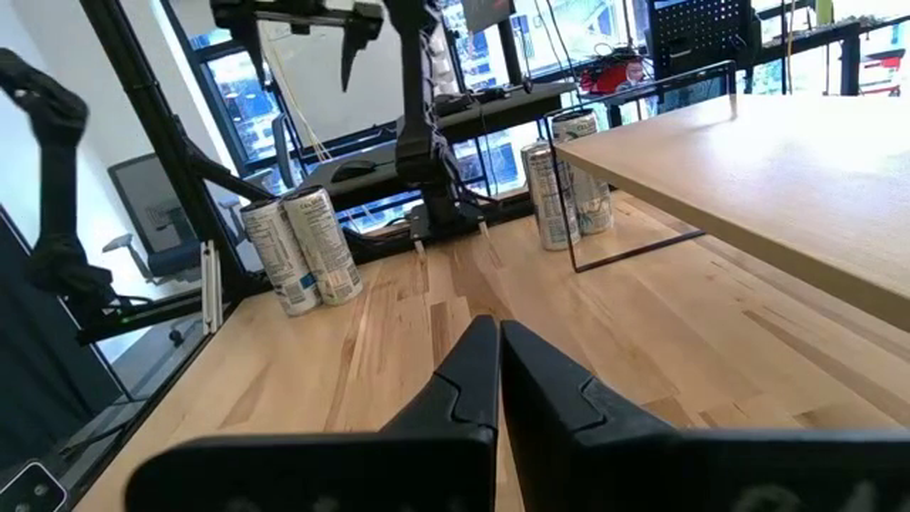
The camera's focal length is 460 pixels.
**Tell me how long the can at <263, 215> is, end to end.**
0.159 m

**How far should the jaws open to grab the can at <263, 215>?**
0.051 m

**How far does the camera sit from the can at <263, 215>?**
0.581 m

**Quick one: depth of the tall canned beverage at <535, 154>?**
0.564 m

